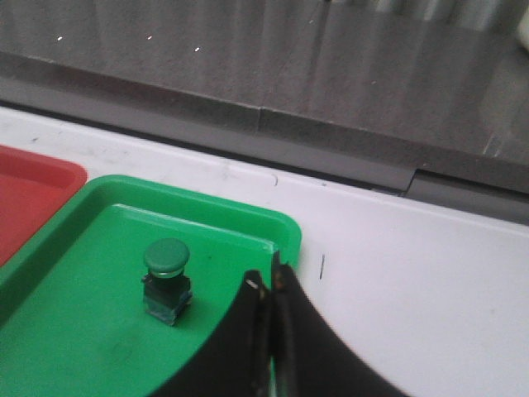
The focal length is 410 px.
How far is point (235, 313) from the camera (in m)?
0.088
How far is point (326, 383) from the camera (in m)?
0.063
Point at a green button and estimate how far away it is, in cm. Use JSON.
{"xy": [166, 256], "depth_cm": 34.6}
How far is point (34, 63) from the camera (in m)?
0.580
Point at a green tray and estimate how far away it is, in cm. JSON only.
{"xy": [79, 337], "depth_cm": 35.7}
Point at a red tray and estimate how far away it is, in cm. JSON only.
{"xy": [37, 182], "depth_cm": 50.8}
